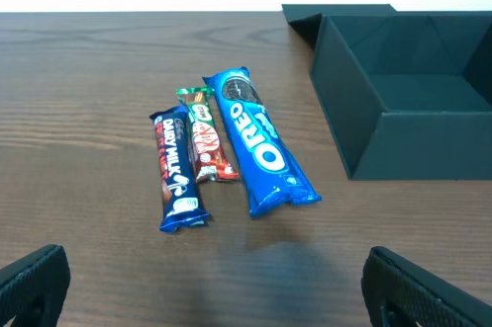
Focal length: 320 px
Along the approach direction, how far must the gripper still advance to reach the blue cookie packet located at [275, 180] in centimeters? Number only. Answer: 14.7
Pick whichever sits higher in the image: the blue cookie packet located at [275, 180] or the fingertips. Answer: the blue cookie packet located at [275, 180]
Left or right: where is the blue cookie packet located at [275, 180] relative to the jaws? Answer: right
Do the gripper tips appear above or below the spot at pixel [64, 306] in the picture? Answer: above
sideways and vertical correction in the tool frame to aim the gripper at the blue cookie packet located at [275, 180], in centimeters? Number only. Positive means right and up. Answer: [5.0, -6.1]
